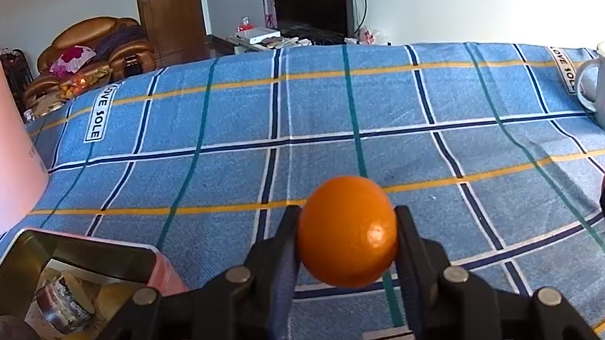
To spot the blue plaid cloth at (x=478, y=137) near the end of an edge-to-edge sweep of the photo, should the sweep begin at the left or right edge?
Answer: left
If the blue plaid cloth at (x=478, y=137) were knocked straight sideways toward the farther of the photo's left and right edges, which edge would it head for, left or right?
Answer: left
